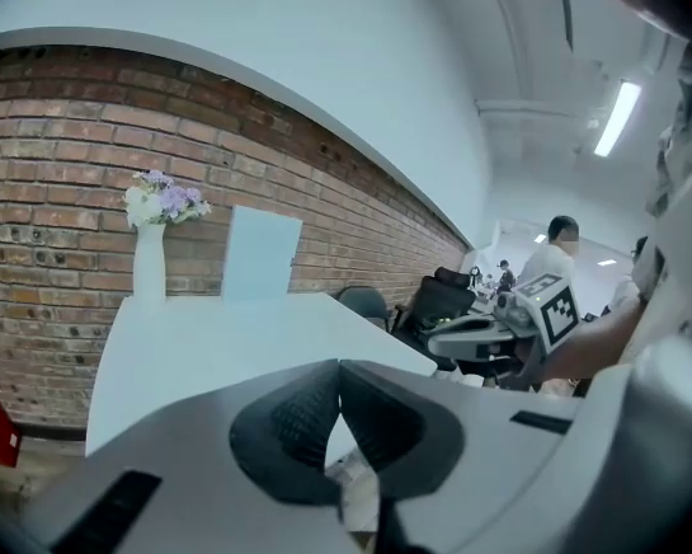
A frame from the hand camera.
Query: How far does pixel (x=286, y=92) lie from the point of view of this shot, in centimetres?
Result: approximately 40.8 centimetres
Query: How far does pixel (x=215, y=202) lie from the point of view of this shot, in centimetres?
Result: approximately 50.5 centimetres
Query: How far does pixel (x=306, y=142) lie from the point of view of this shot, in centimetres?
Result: approximately 63.7 centimetres
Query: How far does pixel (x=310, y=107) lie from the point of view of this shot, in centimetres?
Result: approximately 48.1 centimetres
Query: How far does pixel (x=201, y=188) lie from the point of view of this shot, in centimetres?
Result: approximately 46.0 centimetres
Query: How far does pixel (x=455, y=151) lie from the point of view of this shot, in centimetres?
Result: approximately 129.1 centimetres
